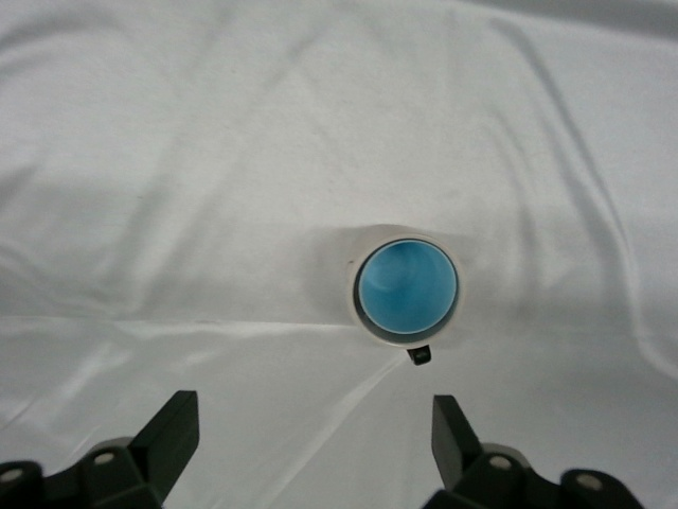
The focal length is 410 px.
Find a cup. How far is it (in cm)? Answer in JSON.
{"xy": [417, 315], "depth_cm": 33.3}
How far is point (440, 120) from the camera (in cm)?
37.8
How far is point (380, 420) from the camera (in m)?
0.440
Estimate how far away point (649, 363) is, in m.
0.441
